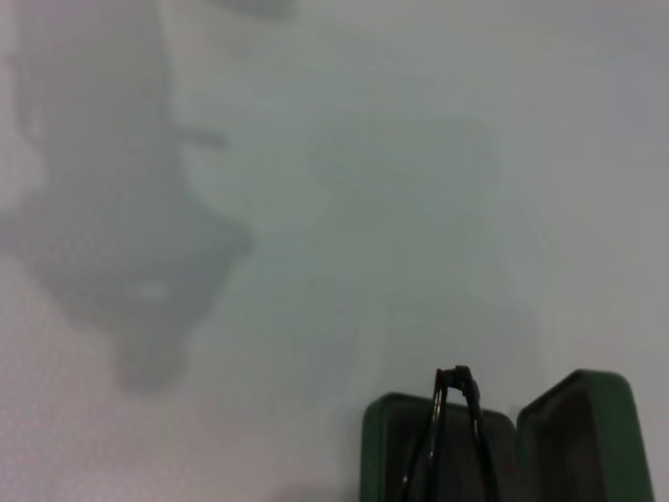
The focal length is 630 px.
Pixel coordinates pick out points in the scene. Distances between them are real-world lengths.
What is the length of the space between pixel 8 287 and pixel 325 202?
12.1cm

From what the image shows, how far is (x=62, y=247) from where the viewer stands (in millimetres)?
207

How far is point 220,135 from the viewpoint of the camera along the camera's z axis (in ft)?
0.829

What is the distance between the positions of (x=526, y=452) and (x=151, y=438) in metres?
0.127

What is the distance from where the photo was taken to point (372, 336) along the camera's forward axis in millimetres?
243

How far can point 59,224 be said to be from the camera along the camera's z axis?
8.25 inches

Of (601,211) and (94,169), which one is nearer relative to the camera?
(94,169)

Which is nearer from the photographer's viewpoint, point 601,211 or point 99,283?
point 99,283

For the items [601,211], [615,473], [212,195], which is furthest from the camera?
[601,211]

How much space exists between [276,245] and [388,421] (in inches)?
3.06

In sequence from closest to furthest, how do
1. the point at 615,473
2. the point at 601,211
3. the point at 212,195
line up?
the point at 615,473 < the point at 212,195 < the point at 601,211

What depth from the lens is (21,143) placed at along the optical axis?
216 millimetres

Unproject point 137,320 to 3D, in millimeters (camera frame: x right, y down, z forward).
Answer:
(-66, 22, 207)

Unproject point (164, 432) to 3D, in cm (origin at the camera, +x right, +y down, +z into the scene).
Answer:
(-5.4, 5.5, 19.5)

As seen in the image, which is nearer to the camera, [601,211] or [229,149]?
[229,149]

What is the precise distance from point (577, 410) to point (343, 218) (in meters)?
0.116

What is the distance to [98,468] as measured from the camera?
0.184m

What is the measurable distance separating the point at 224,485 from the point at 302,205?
0.111 meters

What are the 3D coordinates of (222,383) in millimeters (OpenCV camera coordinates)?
(-39, 43, 210)

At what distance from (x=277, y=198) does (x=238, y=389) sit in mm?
80

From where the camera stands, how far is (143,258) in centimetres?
21.7

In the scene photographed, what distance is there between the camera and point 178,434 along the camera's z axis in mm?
197

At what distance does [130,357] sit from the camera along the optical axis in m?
0.201
